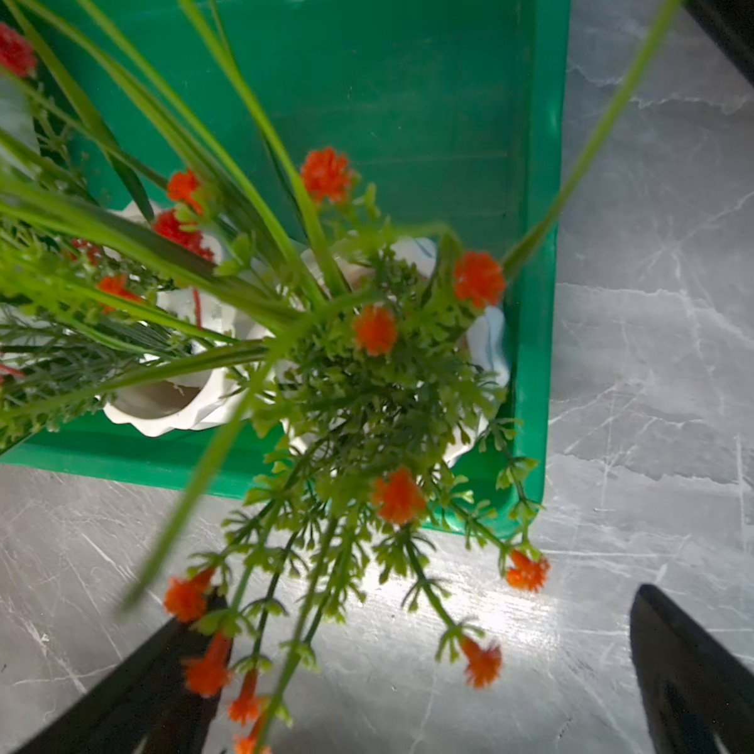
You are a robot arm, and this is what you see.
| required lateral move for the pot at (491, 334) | Right |
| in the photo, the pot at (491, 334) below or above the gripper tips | Above |
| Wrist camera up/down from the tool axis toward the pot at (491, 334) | Up |
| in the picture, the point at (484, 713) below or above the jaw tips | Below |
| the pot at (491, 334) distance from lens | 143 mm |
